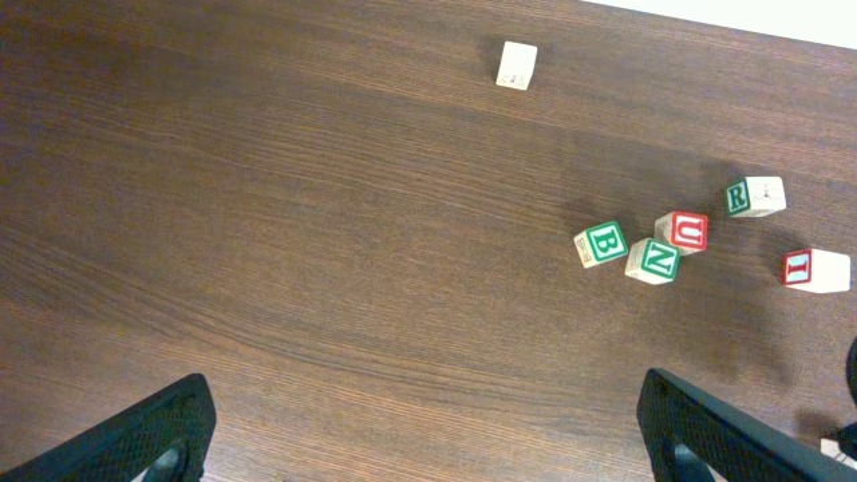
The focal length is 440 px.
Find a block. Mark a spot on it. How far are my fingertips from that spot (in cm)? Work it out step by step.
Where the fingertips would meet: at (424, 396), depth ≈ 9.5 cm
Block: at (817, 268), depth ≈ 36.2 cm
Forward = object depth - fingertip depth = 36.2 - 9.5 = 26.7 cm
Right of the fingertips ≈ 32.8 cm
Down from the fingertips ≈ -1.2 cm
Straight-line distance = √(forward² + right² + down²) = √(26.7² + 32.8² + (-1.2)²) = 42.3 cm
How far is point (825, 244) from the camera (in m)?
0.398
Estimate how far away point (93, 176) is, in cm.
41.9
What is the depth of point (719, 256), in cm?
39.6
